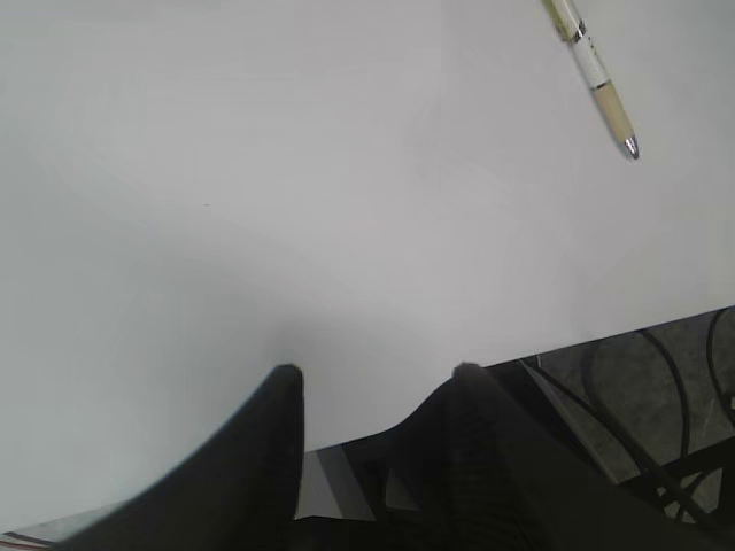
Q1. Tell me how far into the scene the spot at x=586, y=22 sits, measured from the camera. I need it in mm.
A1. About 342 mm from the camera.

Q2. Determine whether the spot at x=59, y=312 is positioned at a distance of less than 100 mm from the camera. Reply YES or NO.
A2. NO

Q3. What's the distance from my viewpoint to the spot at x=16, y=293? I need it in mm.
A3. Somewhere near 277 mm.

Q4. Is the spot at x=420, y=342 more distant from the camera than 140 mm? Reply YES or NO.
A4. YES

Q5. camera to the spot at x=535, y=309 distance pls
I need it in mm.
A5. 350 mm from the camera.

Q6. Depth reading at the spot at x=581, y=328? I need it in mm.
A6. Looks like 360 mm.

